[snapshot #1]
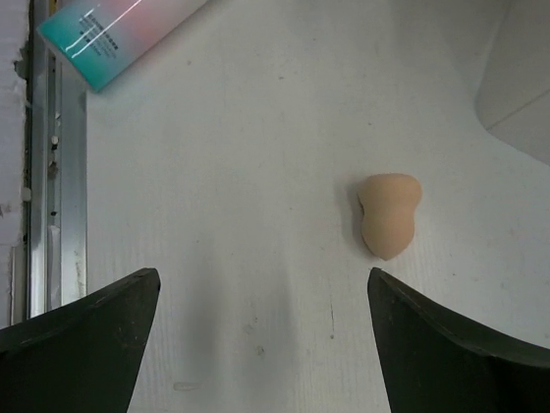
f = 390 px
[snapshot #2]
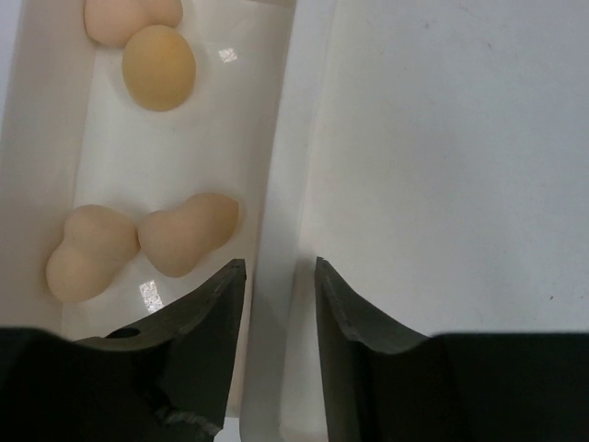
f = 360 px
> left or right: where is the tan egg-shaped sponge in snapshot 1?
right
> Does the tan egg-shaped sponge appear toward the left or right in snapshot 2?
left
